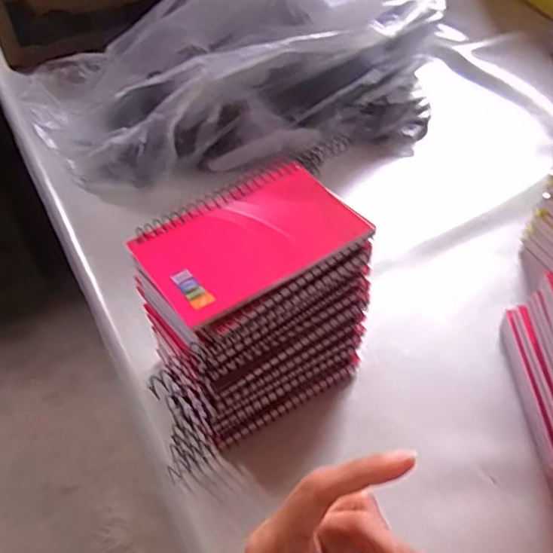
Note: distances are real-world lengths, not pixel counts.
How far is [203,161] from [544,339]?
370 millimetres

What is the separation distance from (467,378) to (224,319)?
0.229m

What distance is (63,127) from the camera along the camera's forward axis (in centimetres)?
58.6

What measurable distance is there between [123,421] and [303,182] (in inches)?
39.03

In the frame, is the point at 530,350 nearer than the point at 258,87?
Yes

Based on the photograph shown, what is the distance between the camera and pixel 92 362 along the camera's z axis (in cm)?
136.1

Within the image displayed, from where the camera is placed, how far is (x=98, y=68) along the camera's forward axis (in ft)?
2.095

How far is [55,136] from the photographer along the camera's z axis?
1.951ft

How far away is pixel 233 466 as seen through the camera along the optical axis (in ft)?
1.327

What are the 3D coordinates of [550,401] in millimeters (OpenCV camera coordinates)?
(196, 90, 414)

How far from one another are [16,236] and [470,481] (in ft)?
4.433

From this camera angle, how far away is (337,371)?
1.454 ft

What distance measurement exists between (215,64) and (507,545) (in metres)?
0.459

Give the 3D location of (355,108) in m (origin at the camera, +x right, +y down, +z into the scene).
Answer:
(0.087, -0.184, 0.629)

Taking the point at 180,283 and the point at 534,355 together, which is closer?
the point at 180,283

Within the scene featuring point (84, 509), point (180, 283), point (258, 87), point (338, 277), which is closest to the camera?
point (180, 283)

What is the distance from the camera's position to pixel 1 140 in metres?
1.343

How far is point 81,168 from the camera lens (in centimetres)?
59.5

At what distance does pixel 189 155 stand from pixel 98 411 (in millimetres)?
836

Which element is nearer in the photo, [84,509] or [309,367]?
[309,367]

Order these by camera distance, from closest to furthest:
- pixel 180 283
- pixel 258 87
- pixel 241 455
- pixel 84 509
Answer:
1. pixel 180 283
2. pixel 241 455
3. pixel 258 87
4. pixel 84 509

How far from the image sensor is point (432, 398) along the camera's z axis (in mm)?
443

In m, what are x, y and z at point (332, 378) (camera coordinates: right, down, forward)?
(0.043, 0.078, 0.443)
